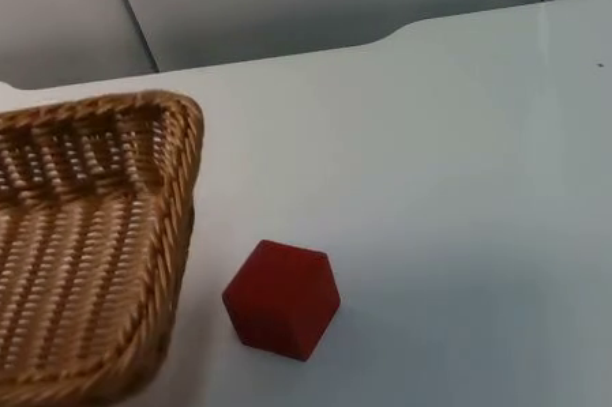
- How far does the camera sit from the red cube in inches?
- 19.2 in
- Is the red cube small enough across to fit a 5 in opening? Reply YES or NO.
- YES
